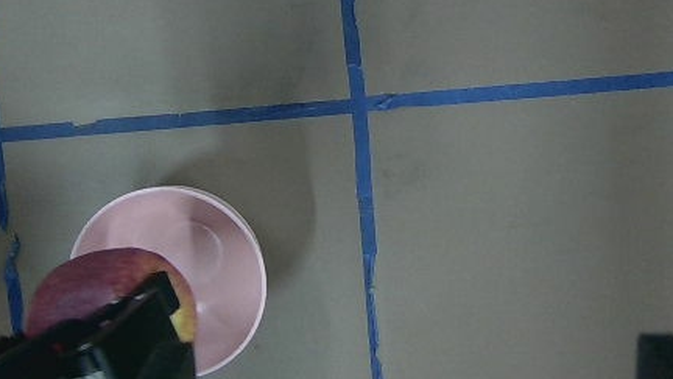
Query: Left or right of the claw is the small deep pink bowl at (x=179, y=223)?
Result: Left
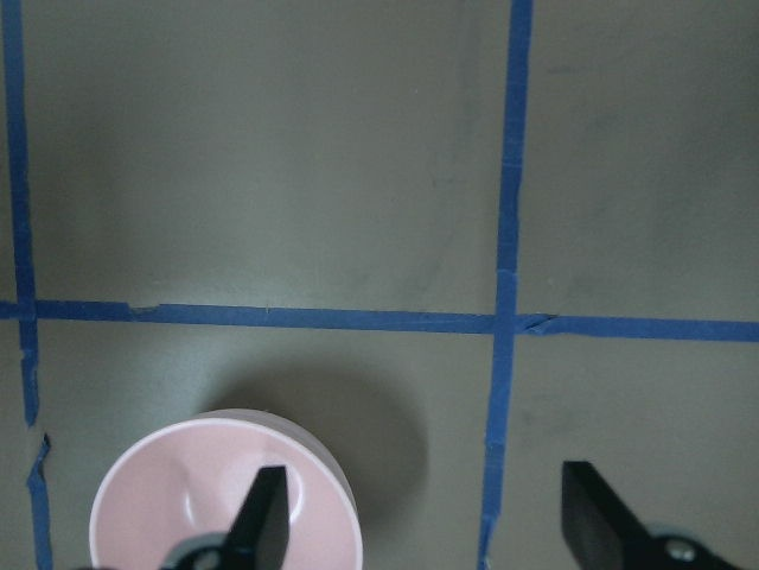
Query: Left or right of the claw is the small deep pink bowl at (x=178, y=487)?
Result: Left
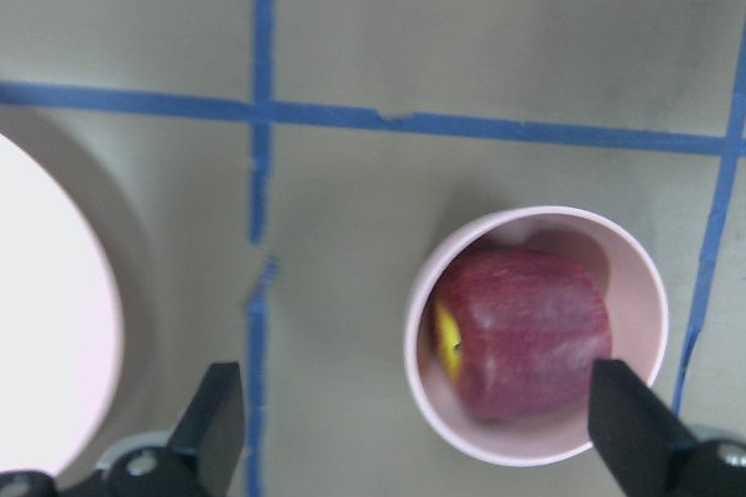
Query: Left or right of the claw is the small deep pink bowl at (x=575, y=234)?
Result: Right
